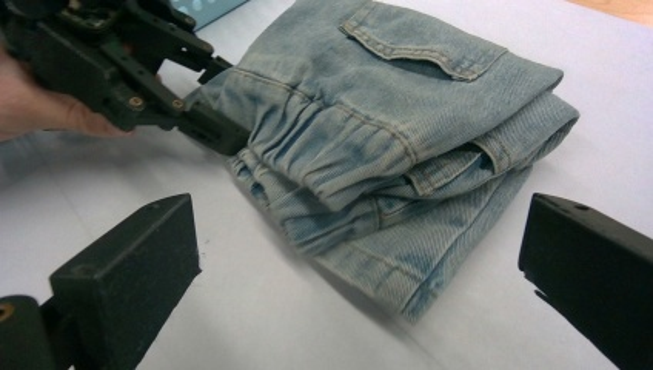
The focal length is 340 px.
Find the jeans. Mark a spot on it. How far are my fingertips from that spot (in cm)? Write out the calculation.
Where the fingertips would meet: pixel (352, 204), depth ≈ 11.2 cm
Jeans: pixel (404, 119), depth ≈ 15.3 cm
Ahead = object depth − fingertip depth = 15.3 − 11.2 = 4.1 cm
Right of the fingertips ≈ 2.7 cm
Down from the fingertips ≈ -3.6 cm
Total distance = √(ahead² + right² + down²) = √(4.1² + 2.7² + (-3.6)²) = 6.1 cm
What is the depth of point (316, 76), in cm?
19.0
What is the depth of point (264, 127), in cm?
19.4
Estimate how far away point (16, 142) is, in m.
0.261
